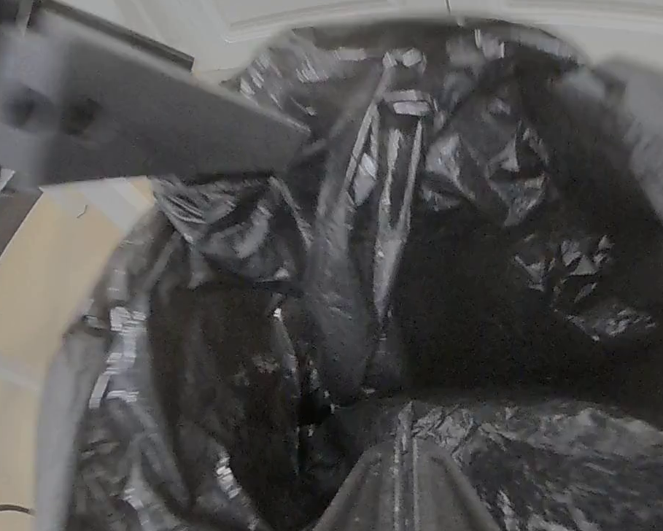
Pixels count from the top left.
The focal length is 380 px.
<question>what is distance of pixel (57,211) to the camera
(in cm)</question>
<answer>77.4 cm, roughly.</answer>
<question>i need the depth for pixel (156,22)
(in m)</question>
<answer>0.549 m or so.</answer>
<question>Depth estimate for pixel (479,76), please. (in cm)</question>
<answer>Roughly 9.1 cm from the viewpoint.</answer>
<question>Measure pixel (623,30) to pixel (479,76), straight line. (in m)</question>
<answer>About 0.346 m.</answer>
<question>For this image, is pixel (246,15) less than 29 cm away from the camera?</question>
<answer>No</answer>
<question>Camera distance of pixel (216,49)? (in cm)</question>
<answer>The camera is 55.5 cm from pixel (216,49).</answer>
